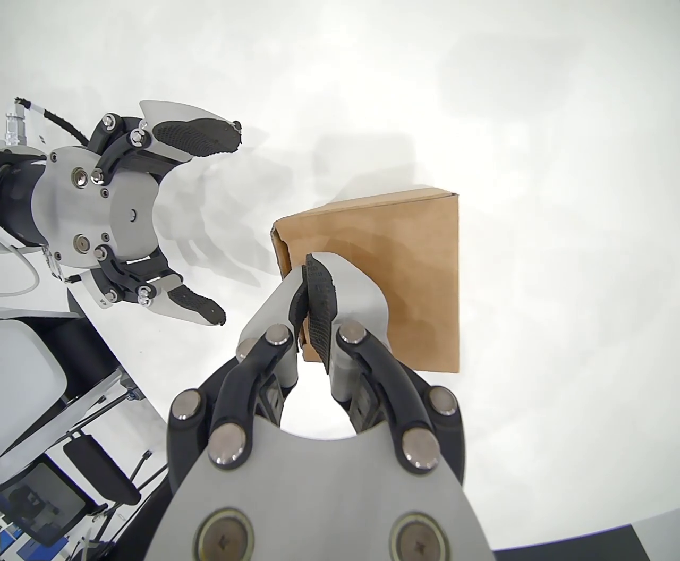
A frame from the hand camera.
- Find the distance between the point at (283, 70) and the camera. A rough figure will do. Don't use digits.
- Eighteen centimetres.
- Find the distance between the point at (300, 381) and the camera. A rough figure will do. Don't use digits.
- Twenty-six centimetres.
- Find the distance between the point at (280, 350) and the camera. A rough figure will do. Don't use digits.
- Eight centimetres.
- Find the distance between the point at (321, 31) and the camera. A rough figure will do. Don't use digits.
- Sixteen centimetres.
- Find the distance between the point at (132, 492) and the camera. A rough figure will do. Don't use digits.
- One hundred thirteen centimetres.
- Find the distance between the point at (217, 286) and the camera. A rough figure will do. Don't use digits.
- Twenty-five centimetres.
